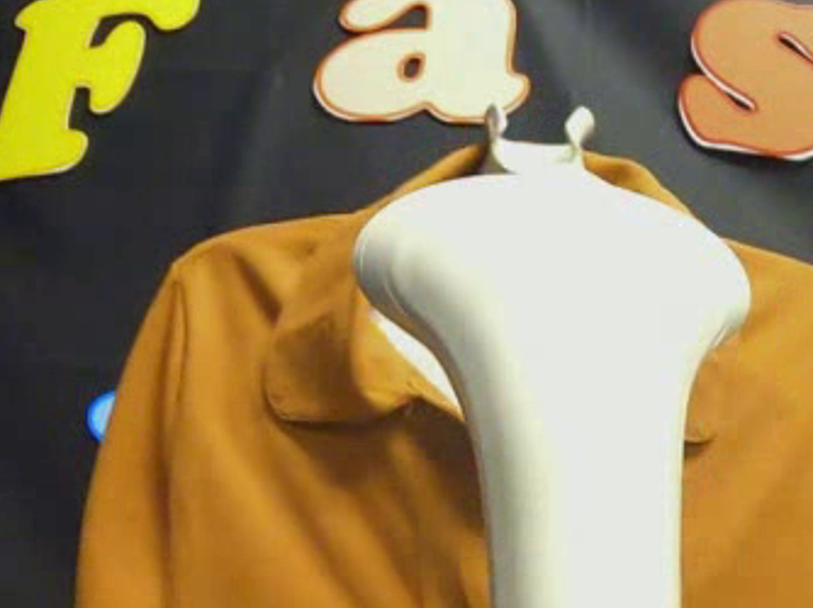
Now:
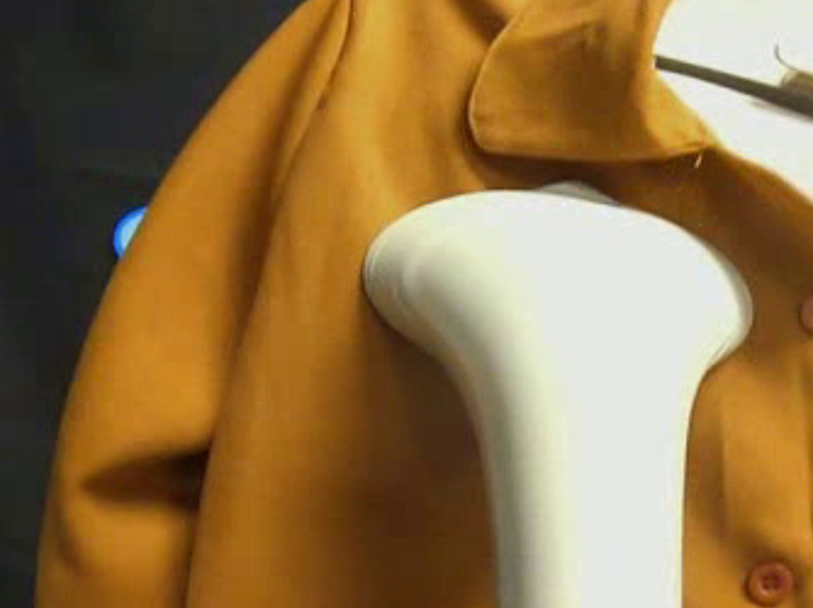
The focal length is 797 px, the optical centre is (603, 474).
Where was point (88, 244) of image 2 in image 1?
[71, 427]
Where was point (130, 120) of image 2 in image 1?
[75, 315]
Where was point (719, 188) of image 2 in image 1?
[430, 418]
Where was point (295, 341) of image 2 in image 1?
[200, 556]
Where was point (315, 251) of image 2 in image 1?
[198, 498]
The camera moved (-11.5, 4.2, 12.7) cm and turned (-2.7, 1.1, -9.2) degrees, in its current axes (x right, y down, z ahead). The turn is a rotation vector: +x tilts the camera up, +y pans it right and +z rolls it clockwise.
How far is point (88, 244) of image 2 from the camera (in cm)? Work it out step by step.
Same point in image 1: (71, 427)
Lens distortion: too large to triangulate
Depth ≈ 53.5 cm
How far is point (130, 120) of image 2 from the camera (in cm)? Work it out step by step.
Same point in image 1: (75, 315)
Lens distortion: too large to triangulate
Depth ≈ 53.1 cm
